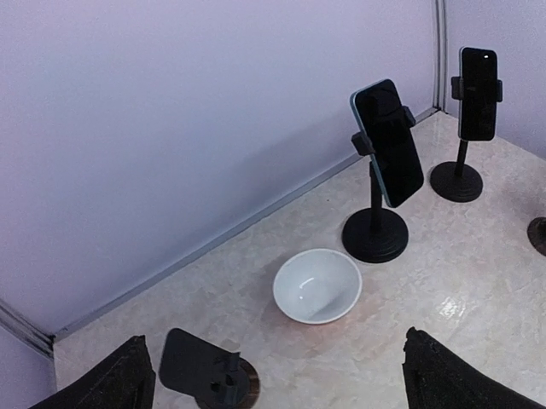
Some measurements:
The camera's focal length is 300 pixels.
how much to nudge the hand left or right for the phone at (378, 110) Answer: 11.6 cm right.
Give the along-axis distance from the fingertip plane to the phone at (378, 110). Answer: 26.2 cm.
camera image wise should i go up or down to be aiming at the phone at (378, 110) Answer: Up.
